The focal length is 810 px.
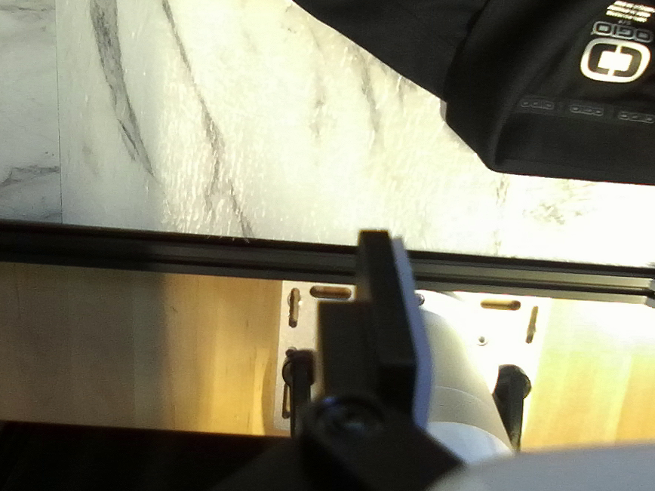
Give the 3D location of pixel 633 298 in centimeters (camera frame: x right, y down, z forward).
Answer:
(20.5, 3.6, 55.6)

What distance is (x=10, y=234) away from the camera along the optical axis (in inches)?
21.28

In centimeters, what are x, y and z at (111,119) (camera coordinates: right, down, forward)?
(-13.9, -8.1, 52.1)

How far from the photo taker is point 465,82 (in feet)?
1.63

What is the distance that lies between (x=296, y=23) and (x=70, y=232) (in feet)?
0.67

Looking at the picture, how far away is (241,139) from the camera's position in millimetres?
527

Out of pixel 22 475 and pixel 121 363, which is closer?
pixel 121 363

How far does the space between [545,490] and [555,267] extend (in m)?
0.51

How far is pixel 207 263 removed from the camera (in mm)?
545

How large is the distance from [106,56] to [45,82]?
0.04 m

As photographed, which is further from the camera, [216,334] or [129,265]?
[216,334]

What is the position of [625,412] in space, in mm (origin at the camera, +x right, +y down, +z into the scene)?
(219, 123, 606)

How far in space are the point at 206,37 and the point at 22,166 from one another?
150mm

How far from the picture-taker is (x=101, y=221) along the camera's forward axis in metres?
0.54

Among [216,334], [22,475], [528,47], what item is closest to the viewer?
[528,47]

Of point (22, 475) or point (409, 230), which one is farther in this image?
point (22, 475)

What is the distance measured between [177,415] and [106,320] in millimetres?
92

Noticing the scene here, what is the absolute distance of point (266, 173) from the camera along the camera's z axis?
0.54 metres

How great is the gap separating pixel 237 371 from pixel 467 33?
283mm

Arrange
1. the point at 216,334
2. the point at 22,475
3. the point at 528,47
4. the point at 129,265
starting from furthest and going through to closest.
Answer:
the point at 22,475 > the point at 216,334 > the point at 129,265 > the point at 528,47

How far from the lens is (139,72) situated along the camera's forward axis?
511mm

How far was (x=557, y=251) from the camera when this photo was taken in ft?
1.83

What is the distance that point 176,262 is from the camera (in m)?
0.54
